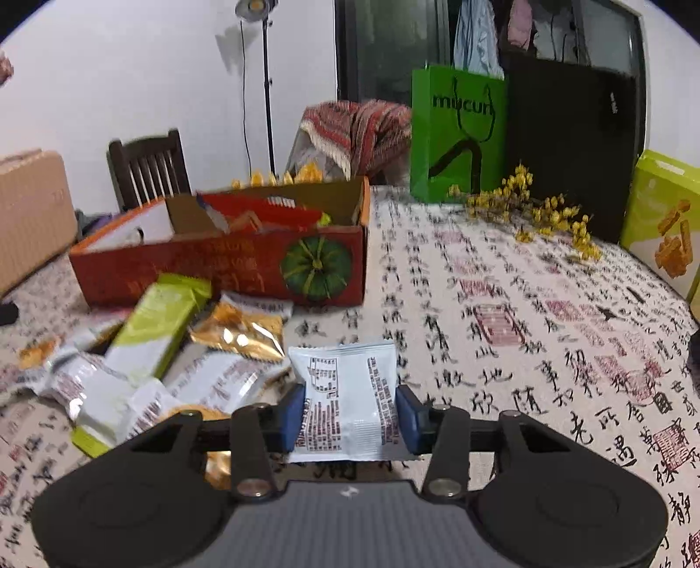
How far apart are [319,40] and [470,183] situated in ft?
5.461

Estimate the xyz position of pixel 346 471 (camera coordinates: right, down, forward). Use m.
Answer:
(-0.002, 0.078, 0.151)

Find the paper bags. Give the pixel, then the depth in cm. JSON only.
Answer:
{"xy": [460, 131], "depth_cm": 50.3}

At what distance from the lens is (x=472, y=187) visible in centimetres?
57.2

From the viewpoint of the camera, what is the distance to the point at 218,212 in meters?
0.230

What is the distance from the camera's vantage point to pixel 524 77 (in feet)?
1.361

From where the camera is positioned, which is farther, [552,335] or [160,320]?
[552,335]

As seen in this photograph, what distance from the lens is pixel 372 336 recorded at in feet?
0.808

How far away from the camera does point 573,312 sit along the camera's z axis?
26.5cm

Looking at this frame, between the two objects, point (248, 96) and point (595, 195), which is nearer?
point (595, 195)

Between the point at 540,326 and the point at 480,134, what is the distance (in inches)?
17.36

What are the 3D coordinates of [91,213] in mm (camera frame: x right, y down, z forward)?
(-783, -309, 715)

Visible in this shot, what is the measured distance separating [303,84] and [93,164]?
1329 mm

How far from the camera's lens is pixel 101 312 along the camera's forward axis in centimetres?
28.6

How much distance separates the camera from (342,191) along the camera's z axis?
439mm

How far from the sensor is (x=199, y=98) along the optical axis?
1203mm

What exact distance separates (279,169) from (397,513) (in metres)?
1.944

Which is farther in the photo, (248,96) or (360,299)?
(248,96)
